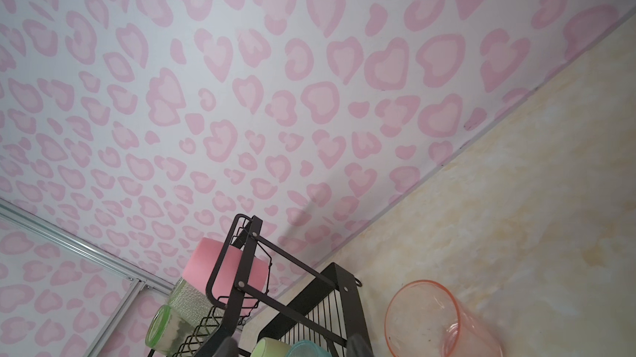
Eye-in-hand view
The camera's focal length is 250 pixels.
1. If the translucent pink-orange cup seen at (443, 343) were moved slightly leftward in the frame, would it get farther from the pale green mug seen at (270, 350) in the image?
Options: yes | no
no
2. If I crop a thin strip at a time from the left side, which of the pale green mug seen at (270, 350) or the translucent pink-orange cup seen at (443, 343) stays in the picture longer?
Options: the translucent pink-orange cup | the pale green mug
the translucent pink-orange cup
